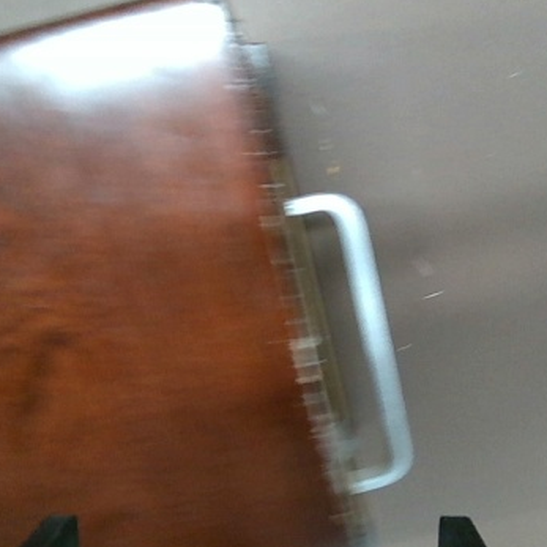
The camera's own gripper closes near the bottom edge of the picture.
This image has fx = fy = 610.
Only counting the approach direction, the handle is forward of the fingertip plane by 154 mm.
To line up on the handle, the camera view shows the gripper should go up.
